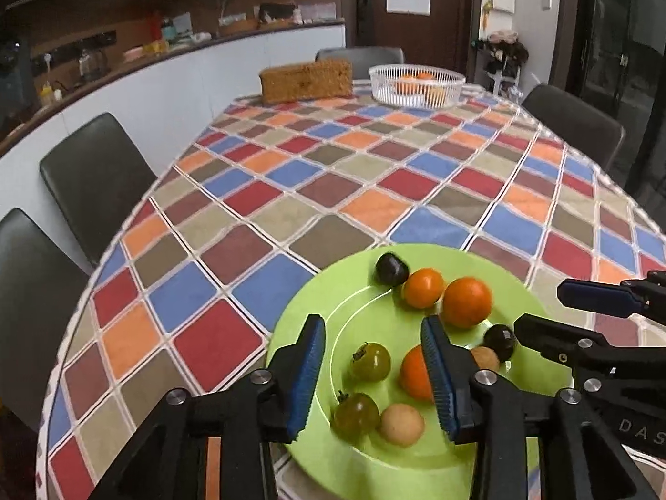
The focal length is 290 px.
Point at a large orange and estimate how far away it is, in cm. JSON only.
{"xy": [467, 301], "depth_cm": 19.7}
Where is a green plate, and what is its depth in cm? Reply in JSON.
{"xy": [329, 306], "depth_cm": 22.6}
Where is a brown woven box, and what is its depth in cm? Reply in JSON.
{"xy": [306, 79], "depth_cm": 68.1}
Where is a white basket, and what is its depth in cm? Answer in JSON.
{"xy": [417, 86], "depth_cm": 63.2}
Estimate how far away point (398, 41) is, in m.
1.813
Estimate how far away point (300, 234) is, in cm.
31.2
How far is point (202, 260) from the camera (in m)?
0.281
